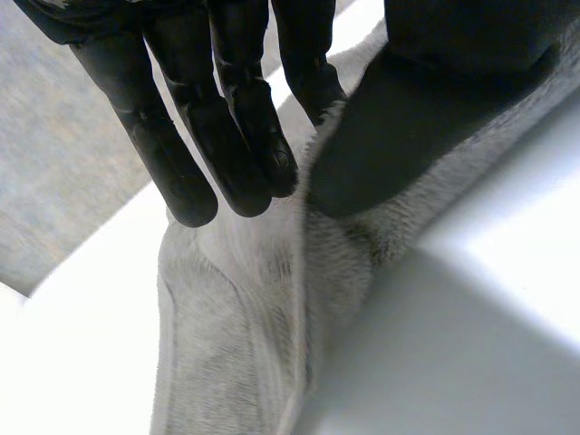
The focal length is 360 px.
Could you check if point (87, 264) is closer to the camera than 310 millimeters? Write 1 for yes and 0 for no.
0
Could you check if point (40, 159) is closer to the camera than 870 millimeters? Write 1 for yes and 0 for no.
1
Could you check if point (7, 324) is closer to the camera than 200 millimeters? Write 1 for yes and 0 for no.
0
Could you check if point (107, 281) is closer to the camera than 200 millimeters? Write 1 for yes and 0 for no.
0
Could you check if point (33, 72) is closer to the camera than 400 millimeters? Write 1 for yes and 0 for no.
0
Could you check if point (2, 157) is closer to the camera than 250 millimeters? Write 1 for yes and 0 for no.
0
